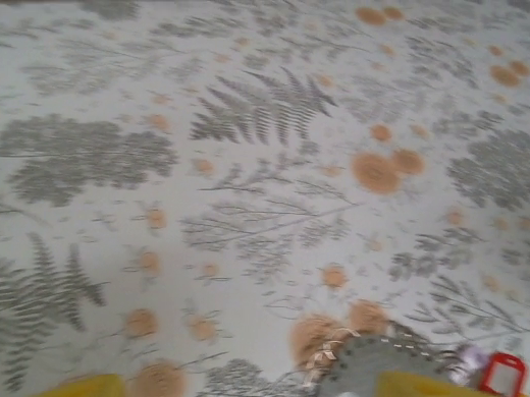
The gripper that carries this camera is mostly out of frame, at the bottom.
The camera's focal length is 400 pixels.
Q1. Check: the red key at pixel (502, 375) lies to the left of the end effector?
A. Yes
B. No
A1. B. No

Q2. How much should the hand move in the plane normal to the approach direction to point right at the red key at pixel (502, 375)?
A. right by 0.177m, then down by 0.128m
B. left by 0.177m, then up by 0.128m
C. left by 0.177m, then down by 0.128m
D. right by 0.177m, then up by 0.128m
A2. A. right by 0.177m, then down by 0.128m

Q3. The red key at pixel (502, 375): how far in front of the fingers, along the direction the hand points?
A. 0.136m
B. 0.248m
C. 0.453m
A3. A. 0.136m

